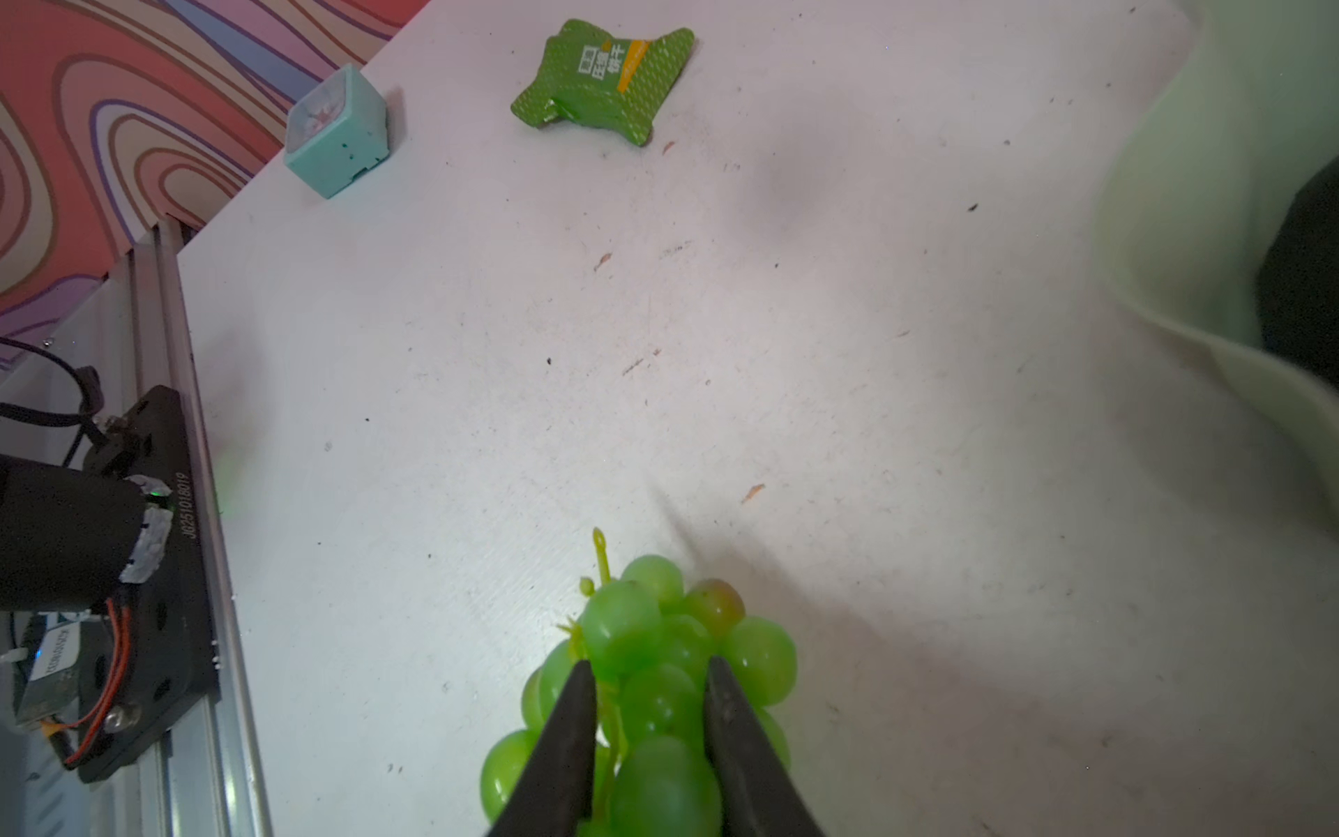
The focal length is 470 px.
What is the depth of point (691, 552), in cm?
15.9
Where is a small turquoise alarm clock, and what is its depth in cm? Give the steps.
Pixel: (337, 146)
Edge pixels: (290, 169), (382, 98)
Size in pixels = sqrt((382 - 290)^2 + (169 - 98)^2) = 116 px
Actual size: about 7.6 cm
Depth = focal length * actual size / size in pixels = 470 * 7.6 / 116 = 30.8 cm
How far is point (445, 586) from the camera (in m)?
0.188
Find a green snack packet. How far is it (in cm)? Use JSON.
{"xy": [607, 79], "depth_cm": 23.2}
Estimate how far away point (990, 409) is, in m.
0.142
